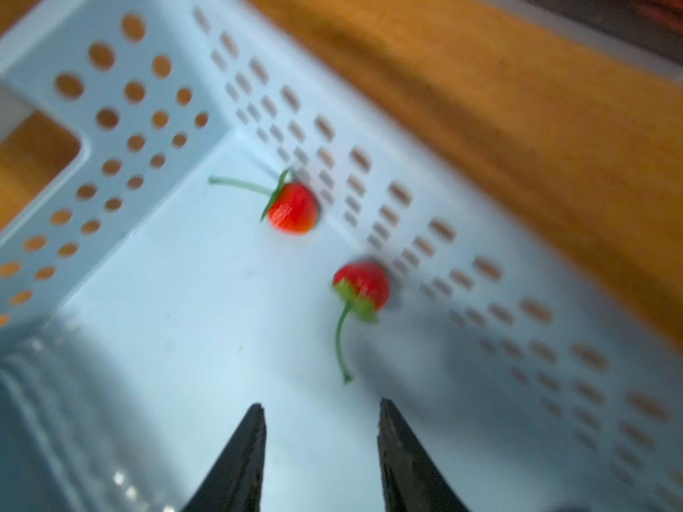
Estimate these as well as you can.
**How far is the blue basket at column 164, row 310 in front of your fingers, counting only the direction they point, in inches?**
2.5 inches

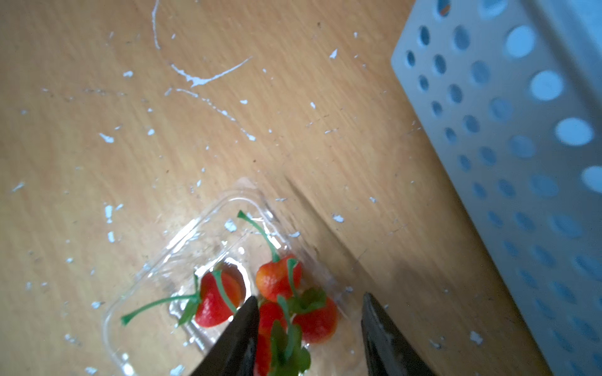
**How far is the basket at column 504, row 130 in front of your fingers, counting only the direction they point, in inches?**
0.7 inches

